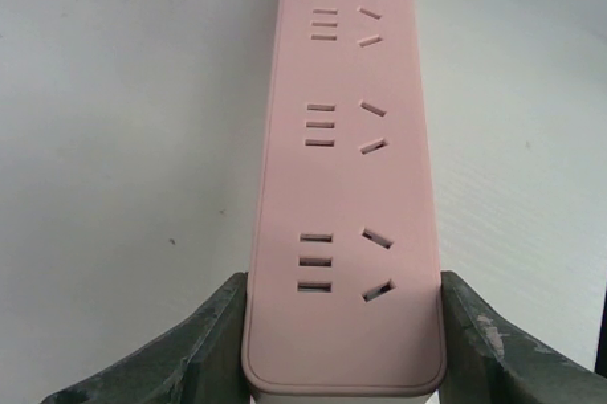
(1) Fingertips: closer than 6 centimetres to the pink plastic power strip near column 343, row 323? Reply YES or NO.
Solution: YES
